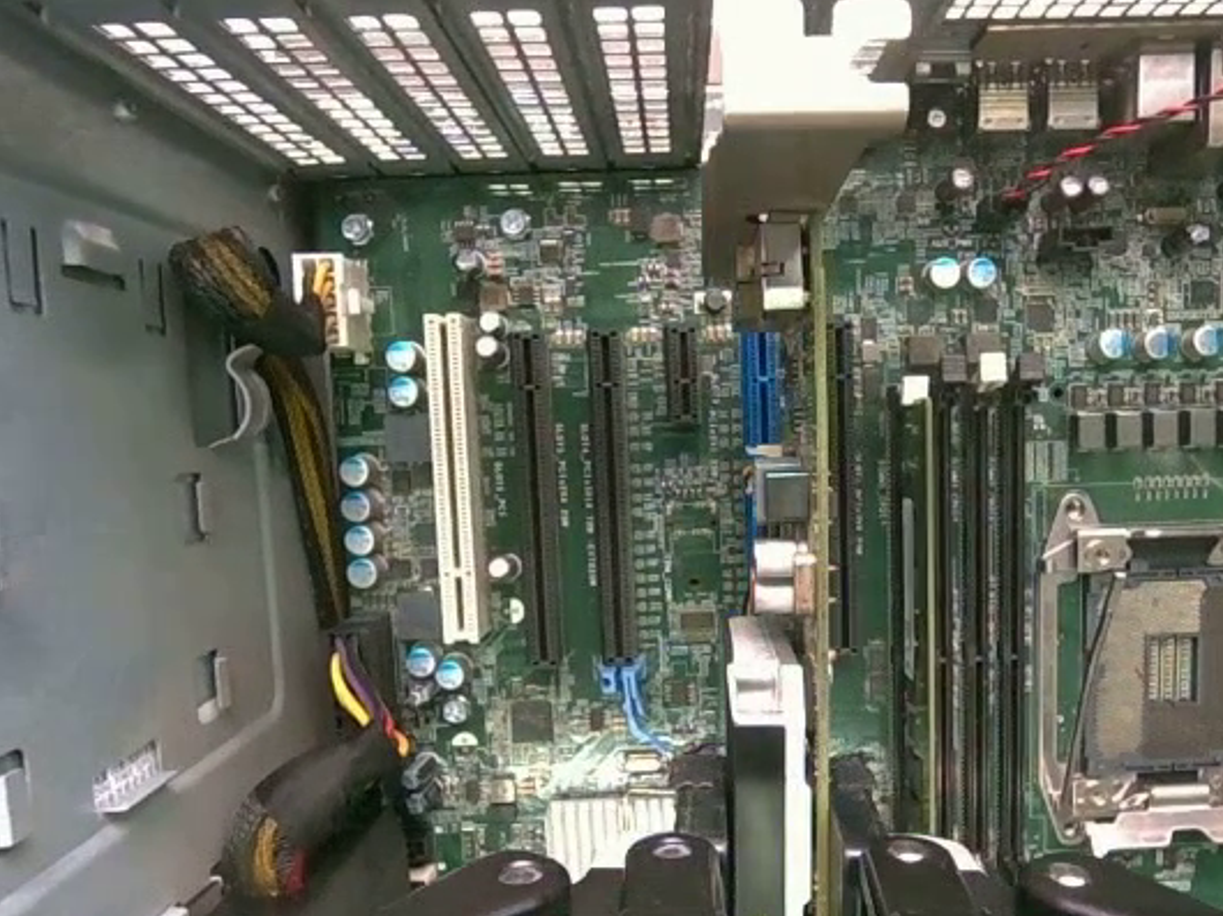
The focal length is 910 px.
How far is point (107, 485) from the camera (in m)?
0.161
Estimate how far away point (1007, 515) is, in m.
0.250
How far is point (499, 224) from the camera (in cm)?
24.2
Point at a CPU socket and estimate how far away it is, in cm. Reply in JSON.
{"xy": [1168, 624], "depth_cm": 25.6}
